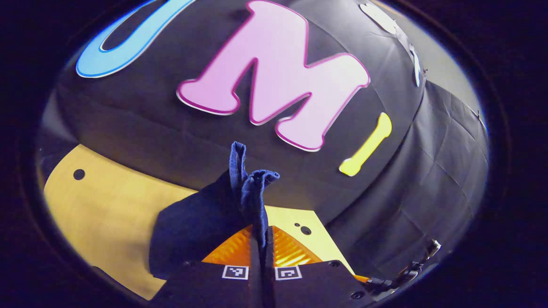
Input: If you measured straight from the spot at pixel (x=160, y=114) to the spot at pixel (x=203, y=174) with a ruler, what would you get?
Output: I'd say 208 millimeters.
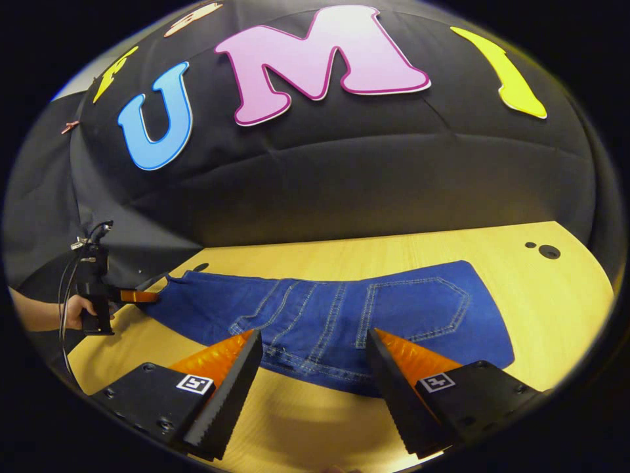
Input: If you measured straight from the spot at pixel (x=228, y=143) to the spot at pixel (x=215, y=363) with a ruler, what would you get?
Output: I'd say 429 millimeters.
